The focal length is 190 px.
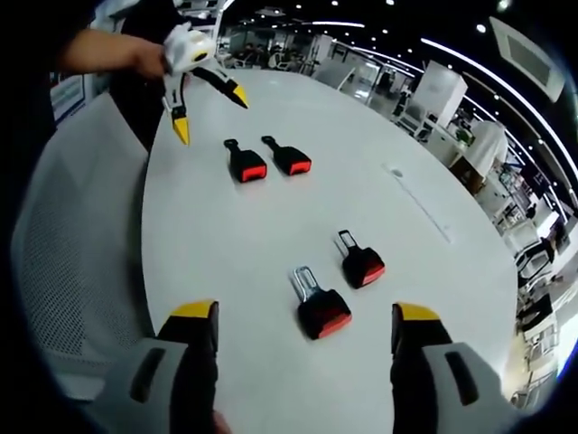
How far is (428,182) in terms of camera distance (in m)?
0.53

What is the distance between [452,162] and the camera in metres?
2.21

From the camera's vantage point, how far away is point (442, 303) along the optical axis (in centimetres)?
24.4

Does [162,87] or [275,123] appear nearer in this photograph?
[162,87]

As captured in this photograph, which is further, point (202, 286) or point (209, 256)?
point (209, 256)

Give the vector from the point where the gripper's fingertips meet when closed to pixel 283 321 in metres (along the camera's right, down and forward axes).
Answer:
(-0.019, 0.049, 0.066)

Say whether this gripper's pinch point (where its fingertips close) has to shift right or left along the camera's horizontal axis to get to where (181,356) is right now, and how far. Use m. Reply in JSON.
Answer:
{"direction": "left", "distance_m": 0.043}

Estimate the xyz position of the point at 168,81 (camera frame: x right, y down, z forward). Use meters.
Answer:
(-0.199, -0.217, 0.185)

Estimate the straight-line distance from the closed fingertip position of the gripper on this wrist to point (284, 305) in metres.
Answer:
0.09

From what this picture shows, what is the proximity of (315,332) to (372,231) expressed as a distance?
20.3 centimetres

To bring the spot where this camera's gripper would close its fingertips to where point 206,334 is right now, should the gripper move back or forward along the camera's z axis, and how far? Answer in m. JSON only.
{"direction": "back", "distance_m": 0.063}

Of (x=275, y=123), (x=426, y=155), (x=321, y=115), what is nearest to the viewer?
(x=275, y=123)

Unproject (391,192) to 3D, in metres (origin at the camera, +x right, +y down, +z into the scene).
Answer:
(0.225, -0.069, 0.408)

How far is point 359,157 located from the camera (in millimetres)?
475

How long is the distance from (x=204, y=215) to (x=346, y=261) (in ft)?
0.68

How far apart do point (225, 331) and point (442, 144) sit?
3.55 m

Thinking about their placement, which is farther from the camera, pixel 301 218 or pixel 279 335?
pixel 301 218

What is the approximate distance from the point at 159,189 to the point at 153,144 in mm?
185

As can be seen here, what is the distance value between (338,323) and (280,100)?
30.78 inches

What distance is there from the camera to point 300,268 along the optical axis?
0.778 ft

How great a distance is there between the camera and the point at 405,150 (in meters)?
0.65

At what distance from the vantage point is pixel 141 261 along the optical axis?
0.624ft

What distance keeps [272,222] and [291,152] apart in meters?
0.16

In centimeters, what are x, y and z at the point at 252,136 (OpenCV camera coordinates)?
(-10.7, -20.8, 42.4)

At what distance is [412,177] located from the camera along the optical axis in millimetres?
501

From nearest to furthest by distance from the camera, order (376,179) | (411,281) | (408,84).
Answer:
1. (411,281)
2. (376,179)
3. (408,84)

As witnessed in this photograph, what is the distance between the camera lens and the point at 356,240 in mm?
290
